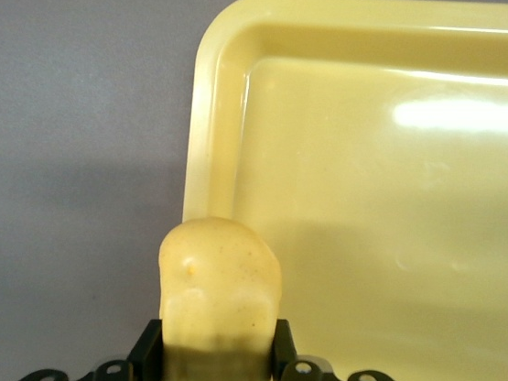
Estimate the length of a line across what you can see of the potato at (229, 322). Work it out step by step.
Real size: about 4.5 cm
Edge pixels: (162, 324), (276, 322)
Apparent size = sqrt((276 - 162)^2 + (324 - 322)^2) = 114 px
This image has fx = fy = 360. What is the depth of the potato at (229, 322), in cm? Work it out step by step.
Distance from the camera = focal length * real size / apparent size = 360 * 4.5 / 114 = 14.2 cm
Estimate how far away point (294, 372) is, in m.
0.114
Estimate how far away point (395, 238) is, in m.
0.221
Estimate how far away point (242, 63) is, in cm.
21.8
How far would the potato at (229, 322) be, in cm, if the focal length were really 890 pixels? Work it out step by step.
Distance from the camera = focal length * real size / apparent size = 890 * 4.5 / 114 = 35.1 cm
